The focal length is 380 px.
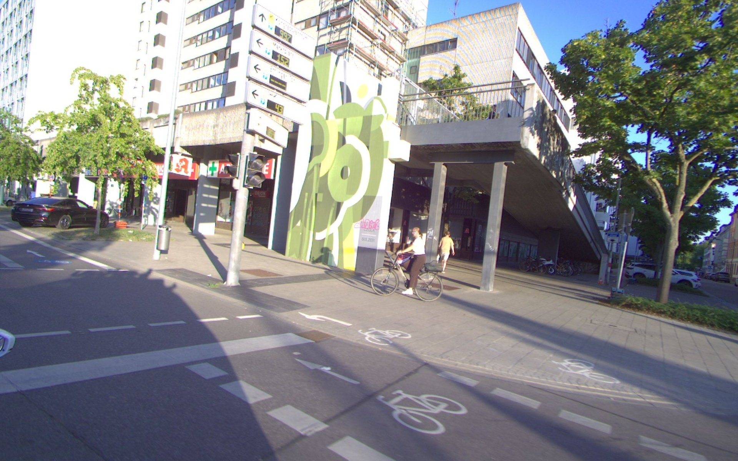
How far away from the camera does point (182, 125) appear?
21.6m

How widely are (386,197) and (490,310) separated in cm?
574

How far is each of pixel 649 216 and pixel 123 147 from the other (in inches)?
1207

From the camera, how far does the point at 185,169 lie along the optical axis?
21734mm

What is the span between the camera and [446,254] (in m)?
16.3

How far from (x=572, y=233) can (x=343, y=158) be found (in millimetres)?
18668

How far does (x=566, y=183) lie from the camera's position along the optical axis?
16.1 meters

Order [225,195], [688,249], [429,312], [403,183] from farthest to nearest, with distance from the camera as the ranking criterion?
1. [688,249]
2. [225,195]
3. [403,183]
4. [429,312]

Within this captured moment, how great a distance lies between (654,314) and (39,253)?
1850cm

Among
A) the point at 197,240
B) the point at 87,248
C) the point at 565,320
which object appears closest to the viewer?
the point at 565,320

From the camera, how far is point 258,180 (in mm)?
8960

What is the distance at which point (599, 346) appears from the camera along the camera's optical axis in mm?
7217

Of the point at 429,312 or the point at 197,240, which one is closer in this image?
the point at 429,312

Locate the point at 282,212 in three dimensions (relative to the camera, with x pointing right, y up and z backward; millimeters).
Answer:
(-4389, 1373, -18804)

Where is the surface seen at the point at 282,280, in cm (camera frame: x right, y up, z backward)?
(-254, -109, -1091)

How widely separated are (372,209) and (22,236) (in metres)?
14.0

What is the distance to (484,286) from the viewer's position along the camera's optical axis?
1253 centimetres

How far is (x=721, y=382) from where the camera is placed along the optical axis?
19.5ft

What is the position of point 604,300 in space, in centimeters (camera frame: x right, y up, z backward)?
(841, -205, -1366)

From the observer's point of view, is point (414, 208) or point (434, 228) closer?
point (434, 228)

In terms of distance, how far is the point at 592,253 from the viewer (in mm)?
31464

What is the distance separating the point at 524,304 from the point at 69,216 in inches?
795
